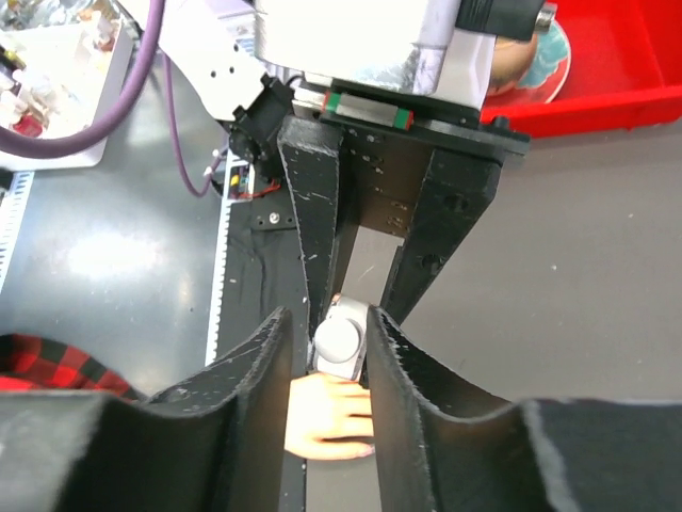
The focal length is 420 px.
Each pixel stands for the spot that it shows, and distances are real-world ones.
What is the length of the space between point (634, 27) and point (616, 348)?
16.80 inches

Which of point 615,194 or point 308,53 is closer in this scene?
point 308,53

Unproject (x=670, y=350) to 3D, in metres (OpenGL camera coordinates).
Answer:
(0.335, -0.092, -0.418)

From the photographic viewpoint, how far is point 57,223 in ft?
2.05

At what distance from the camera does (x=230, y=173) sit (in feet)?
1.95

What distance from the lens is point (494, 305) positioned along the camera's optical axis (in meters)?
0.47

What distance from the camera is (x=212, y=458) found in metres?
0.06

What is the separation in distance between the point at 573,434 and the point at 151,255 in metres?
0.61

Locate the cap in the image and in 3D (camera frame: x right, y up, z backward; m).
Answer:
[341, 344], at (0.000, -0.032, -0.160)

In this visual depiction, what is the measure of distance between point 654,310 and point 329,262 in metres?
0.43

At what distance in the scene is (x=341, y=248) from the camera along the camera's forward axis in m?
0.18

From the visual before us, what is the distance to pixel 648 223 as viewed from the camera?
463 mm

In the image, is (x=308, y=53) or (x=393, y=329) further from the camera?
(x=393, y=329)

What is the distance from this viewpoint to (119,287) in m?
0.57

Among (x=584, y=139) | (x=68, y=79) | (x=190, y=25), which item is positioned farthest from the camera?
(x=68, y=79)

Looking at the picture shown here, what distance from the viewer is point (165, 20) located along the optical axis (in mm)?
370

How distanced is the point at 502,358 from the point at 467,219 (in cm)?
35.8

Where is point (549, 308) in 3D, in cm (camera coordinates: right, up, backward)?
(22.8, -5.4, -45.4)
